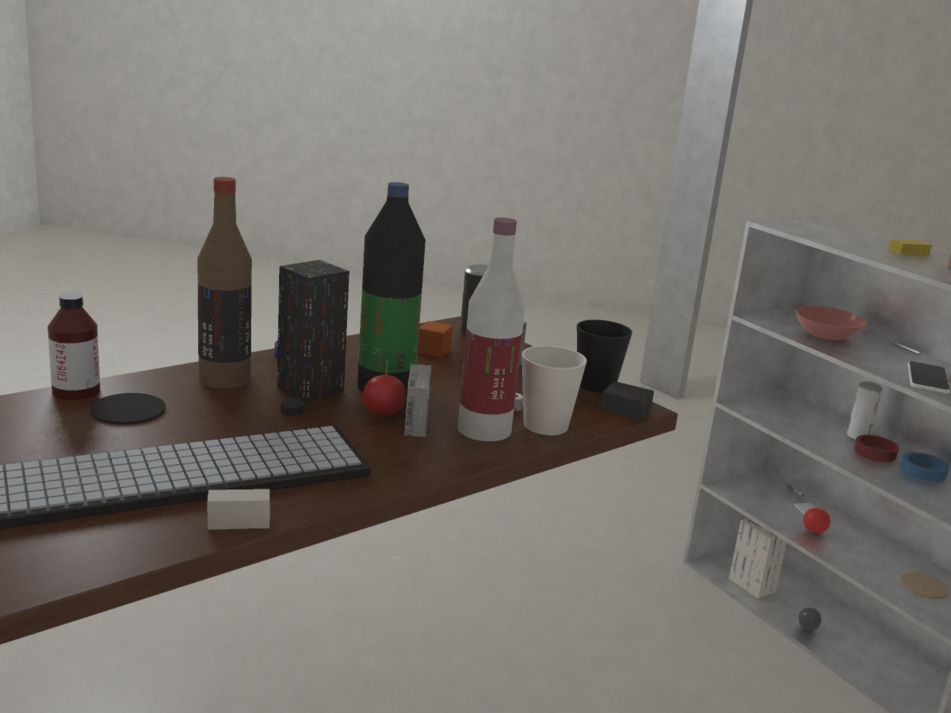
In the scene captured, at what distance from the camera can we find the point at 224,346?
4.695ft

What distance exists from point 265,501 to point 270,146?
4.007 meters

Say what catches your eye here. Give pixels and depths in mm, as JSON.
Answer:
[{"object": "bottle", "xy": [224, 296], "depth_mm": 1405}]

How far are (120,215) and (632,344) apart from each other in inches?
108.54

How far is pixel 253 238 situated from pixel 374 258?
12.372 feet

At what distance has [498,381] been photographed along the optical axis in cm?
133.4

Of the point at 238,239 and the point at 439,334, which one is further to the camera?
the point at 439,334

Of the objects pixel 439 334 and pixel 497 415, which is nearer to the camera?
pixel 497 415

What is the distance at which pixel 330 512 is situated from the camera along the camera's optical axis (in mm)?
1147

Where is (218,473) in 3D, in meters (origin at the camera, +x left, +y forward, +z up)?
(0.305, 1.175, -0.138)

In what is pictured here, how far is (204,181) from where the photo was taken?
4.980 m

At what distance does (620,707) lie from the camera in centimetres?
207.0

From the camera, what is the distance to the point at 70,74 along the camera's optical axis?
496.0 centimetres

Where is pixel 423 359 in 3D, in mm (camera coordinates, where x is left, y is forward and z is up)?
(86, 1639, -5)

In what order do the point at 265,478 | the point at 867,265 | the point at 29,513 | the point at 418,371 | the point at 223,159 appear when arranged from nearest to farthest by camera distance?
1. the point at 29,513
2. the point at 265,478
3. the point at 418,371
4. the point at 867,265
5. the point at 223,159

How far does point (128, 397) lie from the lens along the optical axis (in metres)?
1.386

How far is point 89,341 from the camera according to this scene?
1.357 m

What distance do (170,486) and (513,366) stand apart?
1.537 feet
